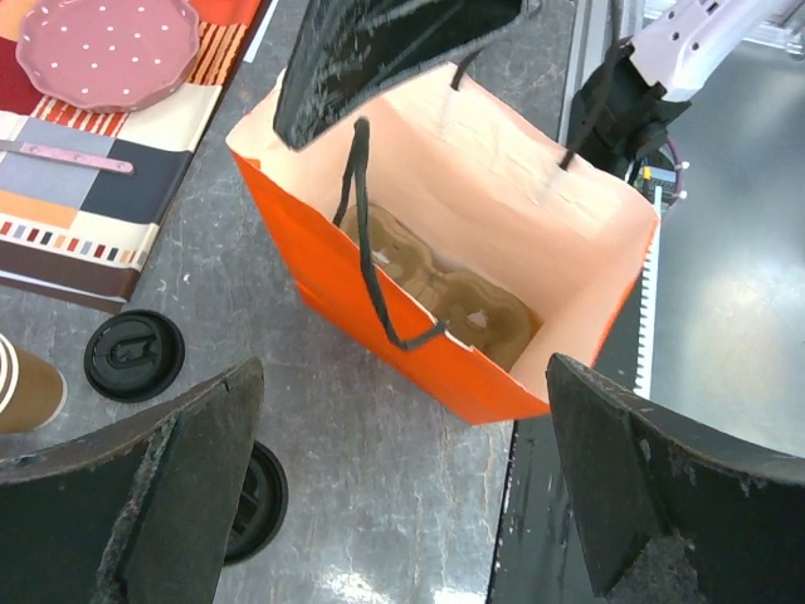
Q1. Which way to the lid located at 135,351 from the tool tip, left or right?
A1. Left

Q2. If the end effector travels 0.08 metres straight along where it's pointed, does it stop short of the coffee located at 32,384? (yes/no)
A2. Yes

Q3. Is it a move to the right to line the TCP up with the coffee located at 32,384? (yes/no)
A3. No

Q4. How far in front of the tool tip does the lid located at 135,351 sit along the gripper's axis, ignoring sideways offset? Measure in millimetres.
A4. 176 millimetres

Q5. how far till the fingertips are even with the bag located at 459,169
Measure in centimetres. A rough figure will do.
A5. 21 centimetres

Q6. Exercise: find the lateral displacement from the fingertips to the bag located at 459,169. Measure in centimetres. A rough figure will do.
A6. 4 centimetres right

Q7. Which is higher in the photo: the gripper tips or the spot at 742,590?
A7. The gripper tips

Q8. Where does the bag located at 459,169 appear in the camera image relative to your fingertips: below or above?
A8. Above

